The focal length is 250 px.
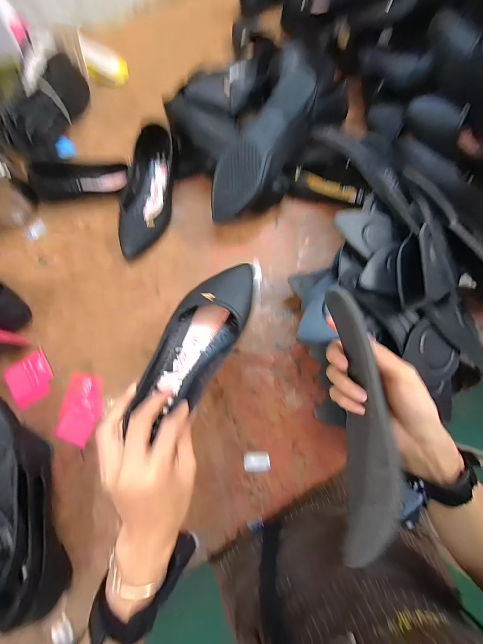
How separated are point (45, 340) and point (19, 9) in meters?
0.773

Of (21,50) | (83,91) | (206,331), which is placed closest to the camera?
(206,331)

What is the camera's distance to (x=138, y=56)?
60.4cm

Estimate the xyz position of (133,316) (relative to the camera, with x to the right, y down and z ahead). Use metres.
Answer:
(-0.195, -0.010, 0.449)

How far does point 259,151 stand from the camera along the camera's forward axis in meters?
0.397

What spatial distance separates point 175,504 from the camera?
8.88 inches

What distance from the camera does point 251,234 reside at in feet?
1.581

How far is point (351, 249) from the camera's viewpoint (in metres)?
0.372

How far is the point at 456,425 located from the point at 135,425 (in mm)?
1566

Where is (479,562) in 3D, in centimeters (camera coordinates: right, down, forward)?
(24.3, 24.5, 25.3)

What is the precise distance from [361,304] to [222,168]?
0.312 m

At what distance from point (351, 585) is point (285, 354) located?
11.95 inches

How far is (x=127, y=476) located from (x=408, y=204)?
0.505 metres

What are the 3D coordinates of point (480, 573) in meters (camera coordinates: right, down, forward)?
(0.247, 0.260, 0.257)

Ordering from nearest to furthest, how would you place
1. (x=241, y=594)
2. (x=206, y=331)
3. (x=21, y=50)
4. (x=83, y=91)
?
(x=206, y=331) → (x=241, y=594) → (x=21, y=50) → (x=83, y=91)

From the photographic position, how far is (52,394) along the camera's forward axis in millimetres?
417

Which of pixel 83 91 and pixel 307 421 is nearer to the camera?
pixel 307 421

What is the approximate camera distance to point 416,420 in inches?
8.88

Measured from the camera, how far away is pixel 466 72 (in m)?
0.339

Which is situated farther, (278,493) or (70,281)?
(70,281)

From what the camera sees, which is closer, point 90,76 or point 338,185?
point 338,185

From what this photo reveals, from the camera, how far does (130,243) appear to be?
468 mm

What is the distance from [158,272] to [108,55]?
57.3 centimetres
